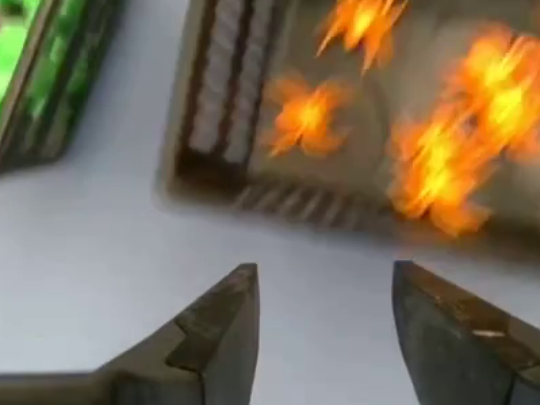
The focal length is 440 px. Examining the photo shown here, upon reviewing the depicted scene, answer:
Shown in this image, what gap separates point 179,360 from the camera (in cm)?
6.0

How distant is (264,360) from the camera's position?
176mm

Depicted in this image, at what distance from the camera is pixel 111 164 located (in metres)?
0.19

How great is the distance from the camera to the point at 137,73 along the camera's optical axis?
18.8 centimetres

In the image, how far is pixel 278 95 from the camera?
0.17 m

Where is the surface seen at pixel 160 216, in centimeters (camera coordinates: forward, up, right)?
(18.5, -0.6, -4.6)

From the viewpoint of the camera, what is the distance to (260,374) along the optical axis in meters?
0.18

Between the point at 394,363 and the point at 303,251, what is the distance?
0.183 feet

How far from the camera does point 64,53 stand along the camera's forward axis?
0.532ft

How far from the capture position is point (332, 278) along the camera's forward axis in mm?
172

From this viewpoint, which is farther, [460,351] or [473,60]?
[473,60]

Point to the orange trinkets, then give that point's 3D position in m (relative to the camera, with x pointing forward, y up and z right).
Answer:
(486, 100), at (0.156, 0.037, 0.078)

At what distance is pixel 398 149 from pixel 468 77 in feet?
0.12

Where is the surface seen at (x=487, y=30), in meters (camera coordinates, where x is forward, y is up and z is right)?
(0.160, 0.063, 0.080)

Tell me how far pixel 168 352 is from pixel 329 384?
12.6 cm

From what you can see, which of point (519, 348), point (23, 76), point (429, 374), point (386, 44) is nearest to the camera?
point (519, 348)

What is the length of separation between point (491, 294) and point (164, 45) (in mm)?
164

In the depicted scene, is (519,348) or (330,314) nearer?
(519,348)
